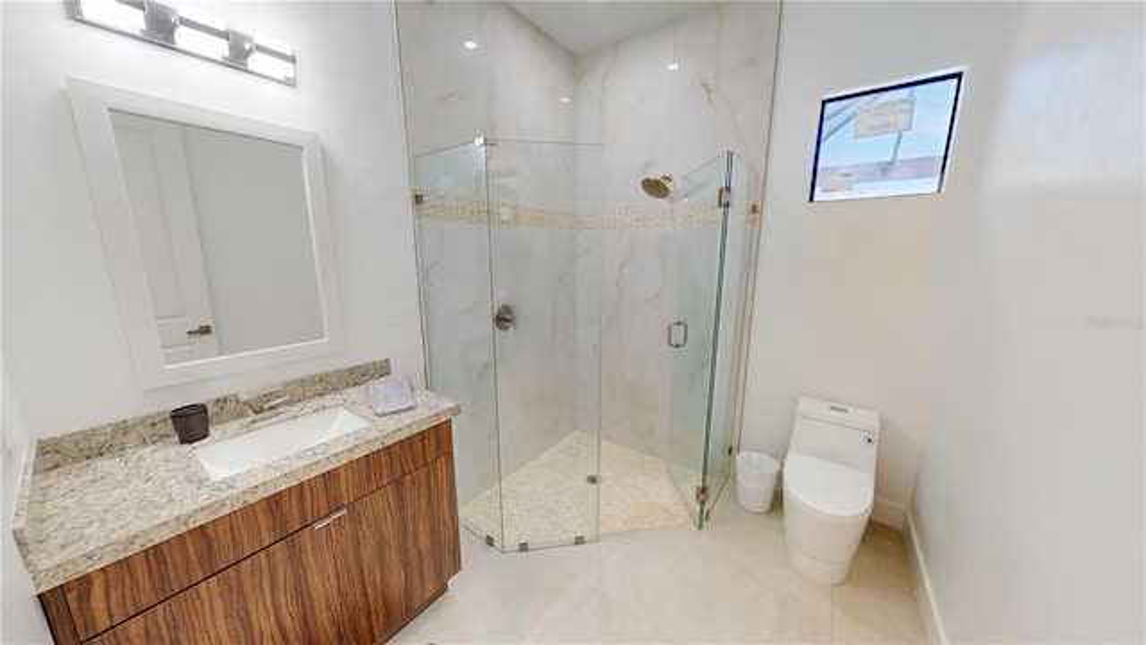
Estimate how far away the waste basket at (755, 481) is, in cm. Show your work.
Edge pixels: (757, 452), (757, 513)
True size ≈ 34.7 cm
Apparent size = 513 - 452 = 61 px
Focal length ≈ 390 px
Depth = focal length * true size / apparent size = 390 * 34.7 / 61 = 221.9 cm
